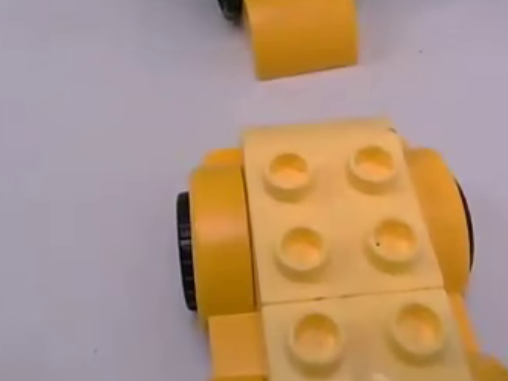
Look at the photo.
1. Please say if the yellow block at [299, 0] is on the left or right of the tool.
right
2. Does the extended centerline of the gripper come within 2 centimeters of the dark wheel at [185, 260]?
yes
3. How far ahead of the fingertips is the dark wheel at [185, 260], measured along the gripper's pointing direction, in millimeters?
28
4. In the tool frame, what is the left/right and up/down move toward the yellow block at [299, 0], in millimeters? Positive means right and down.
21, -29
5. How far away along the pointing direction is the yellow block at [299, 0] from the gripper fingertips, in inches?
4.3
